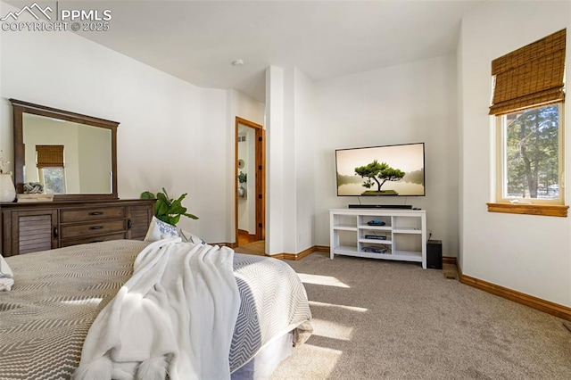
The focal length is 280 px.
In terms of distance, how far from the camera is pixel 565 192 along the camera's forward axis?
221 cm

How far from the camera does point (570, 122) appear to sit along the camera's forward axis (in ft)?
7.01

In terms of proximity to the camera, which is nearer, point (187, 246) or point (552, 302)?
point (187, 246)

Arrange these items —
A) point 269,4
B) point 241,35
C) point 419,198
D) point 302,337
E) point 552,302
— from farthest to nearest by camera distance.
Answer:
point 419,198
point 241,35
point 269,4
point 552,302
point 302,337

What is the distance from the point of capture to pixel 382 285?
298cm

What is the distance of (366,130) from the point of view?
4422 mm

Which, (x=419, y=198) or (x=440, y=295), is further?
(x=419, y=198)

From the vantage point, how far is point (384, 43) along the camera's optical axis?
356 cm

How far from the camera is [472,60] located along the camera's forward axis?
297 centimetres

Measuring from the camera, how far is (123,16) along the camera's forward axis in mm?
2924

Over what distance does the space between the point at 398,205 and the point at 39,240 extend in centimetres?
421

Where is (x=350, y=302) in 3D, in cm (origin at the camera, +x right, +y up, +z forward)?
(57, -100, 248)

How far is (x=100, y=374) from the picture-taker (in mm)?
631

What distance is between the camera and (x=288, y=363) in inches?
63.0

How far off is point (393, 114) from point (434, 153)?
2.77 ft

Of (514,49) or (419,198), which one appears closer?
(514,49)

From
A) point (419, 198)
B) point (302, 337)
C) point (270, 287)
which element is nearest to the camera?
point (270, 287)

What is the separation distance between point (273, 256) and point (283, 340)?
2.52 meters

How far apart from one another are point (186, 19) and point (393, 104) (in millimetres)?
3015

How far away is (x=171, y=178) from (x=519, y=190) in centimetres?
439

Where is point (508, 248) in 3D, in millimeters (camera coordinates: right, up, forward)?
(2086, -548, 2621)

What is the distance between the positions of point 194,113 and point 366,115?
289cm

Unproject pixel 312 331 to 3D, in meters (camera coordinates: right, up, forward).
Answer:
(0.18, -0.92, 1.83)
